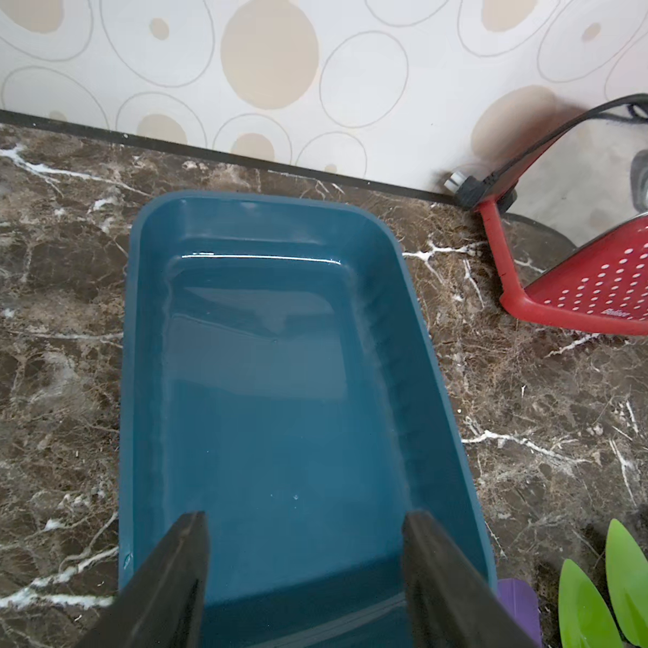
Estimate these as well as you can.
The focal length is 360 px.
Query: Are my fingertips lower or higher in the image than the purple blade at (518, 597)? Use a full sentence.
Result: The fingertips are higher in the image.
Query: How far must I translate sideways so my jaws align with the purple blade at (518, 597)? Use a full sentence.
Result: Compared with the fingertips, the purple blade at (518, 597) sits off to the side by 18.7 cm right.
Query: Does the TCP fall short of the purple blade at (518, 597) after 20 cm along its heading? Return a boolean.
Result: False
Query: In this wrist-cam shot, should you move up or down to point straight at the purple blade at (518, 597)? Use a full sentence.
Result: In image space, the end effector points at the purple blade at (518, 597) after moving down.
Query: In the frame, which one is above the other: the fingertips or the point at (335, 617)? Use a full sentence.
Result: The fingertips appear above the point at (335, 617) in the frame.
